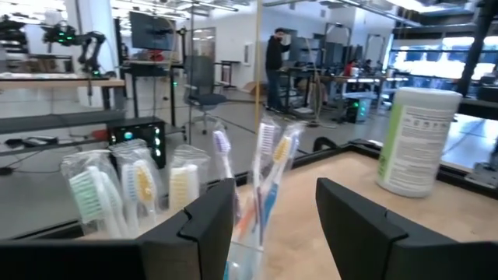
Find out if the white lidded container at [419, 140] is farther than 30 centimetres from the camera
yep

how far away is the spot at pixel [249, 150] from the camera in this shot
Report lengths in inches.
121.6 inches

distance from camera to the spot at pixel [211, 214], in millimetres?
72 millimetres

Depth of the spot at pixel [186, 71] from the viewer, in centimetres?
312.4 centimetres

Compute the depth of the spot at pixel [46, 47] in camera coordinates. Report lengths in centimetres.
251.4 centimetres

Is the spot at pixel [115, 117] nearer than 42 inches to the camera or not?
nope

